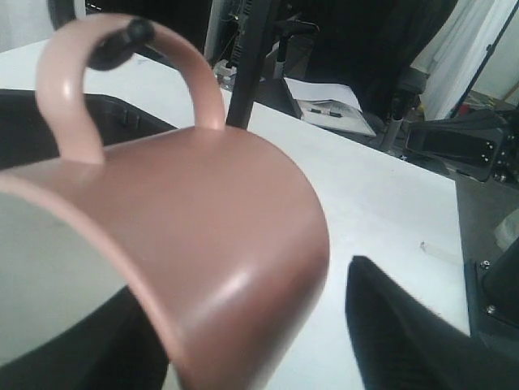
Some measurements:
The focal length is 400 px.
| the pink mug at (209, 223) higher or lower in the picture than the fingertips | higher |
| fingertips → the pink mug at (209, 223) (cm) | 4.4 |
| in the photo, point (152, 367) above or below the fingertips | below |
